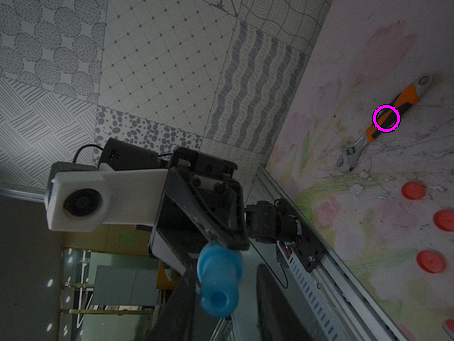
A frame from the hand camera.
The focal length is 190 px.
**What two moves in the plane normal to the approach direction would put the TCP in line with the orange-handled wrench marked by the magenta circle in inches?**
11.4 inches right; 0.3 inches up

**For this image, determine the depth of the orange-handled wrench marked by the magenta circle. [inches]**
13.4 inches

